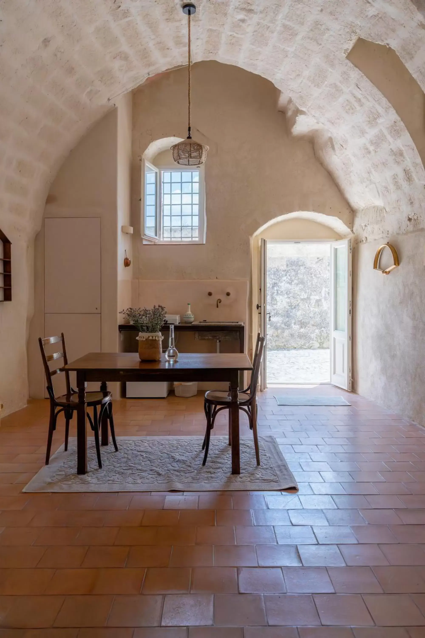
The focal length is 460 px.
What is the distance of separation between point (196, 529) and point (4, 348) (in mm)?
3552

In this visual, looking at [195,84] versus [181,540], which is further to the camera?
[195,84]

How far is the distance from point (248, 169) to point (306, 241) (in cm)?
142

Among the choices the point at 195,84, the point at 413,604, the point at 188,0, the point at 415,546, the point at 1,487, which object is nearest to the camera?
the point at 413,604

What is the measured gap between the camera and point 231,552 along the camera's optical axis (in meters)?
2.48

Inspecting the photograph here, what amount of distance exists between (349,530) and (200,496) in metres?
1.00

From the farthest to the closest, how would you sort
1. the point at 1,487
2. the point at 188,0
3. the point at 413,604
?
the point at 188,0, the point at 1,487, the point at 413,604

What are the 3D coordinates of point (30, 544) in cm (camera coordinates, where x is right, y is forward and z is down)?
(-101, 256, 126)

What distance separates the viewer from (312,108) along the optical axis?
17.7 feet

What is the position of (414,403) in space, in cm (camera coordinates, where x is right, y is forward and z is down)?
(217, 494, 90)

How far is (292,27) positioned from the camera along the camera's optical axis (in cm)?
429

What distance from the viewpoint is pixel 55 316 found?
590cm

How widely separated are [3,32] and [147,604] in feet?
13.7

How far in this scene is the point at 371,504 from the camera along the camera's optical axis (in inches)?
119

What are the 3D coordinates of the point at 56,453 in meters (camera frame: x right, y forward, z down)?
(-1.35, 3.97, 1.16)

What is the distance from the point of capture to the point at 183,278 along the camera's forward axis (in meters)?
6.62

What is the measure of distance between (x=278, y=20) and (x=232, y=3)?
454 millimetres

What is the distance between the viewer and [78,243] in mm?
5871

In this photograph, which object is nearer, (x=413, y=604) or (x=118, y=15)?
(x=413, y=604)

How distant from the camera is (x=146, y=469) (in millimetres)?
3598

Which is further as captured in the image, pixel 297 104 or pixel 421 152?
pixel 297 104

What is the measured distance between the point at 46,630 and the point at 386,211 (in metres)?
5.24

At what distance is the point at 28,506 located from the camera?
3.02 meters
